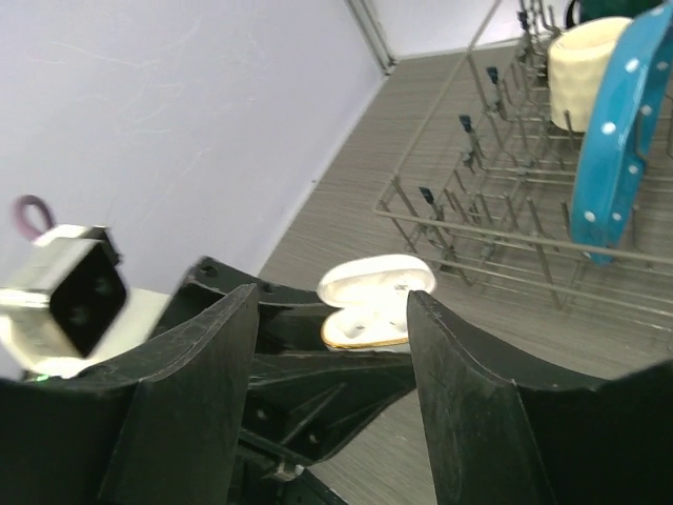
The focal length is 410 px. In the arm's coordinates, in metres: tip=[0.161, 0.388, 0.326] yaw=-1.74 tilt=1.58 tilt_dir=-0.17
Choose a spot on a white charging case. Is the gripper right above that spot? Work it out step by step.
White charging case: pixel (370, 288)
Going straight down, the gripper lands at: (374, 341)
Error right in the image ~ 0.002 m
Error up in the image ~ 0.024 m
Image right, in the arm's axes = (cos(yaw), sin(yaw)) = (cos(-1.74), sin(-1.74)) = (-0.168, -0.986)
Image up, in the arm's axes = (-sin(yaw), cos(yaw)) = (0.986, -0.168)
Move = error right * image right + error up * image up = 0.002 * (-0.168, -0.986) + 0.024 * (0.986, -0.168) = (0.023, -0.006) m
New position = tip + move = (0.161, 0.388) + (0.023, -0.006) = (0.184, 0.382) m
Length of the move = sqrt(0.023**2 + (-0.006)**2) = 0.024 m
Lined up (within 0.02 m)? 0.024 >= 0.02, so no
